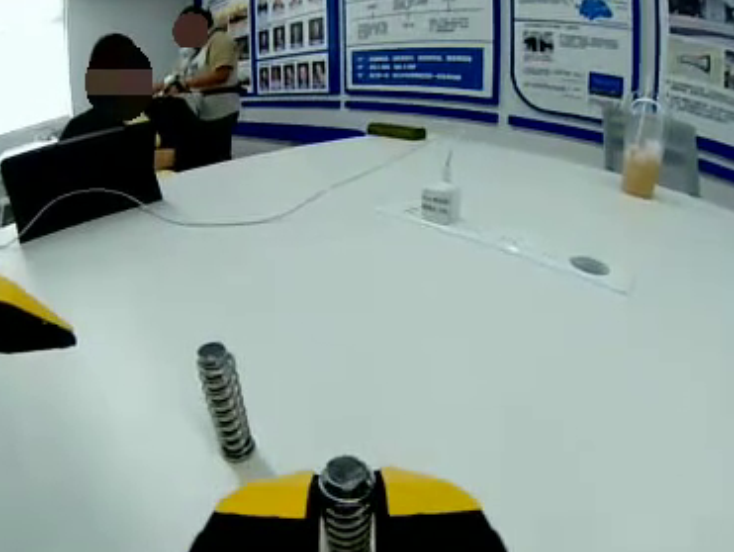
The z-distance from the camera to the spot at <347, 234> is 41.5 cm.
Behind the spot at <93, 125>, at a greater camera distance, sits the spot at <270, 4>, by 205.2 cm.
The image puts the spot at <283, 6> at a depth of 284.4 cm.
The distance from the camera to the spot at <448, 234> is 41.6 cm.
The distance of the spot at <93, 125> from the spot at <349, 58> is about 216.2 cm.
The spot at <349, 58> is at a depth of 263.4 cm.
Measured point to point, the spot at <283, 6> and the spot at <270, 4> are 21.1 cm apart.
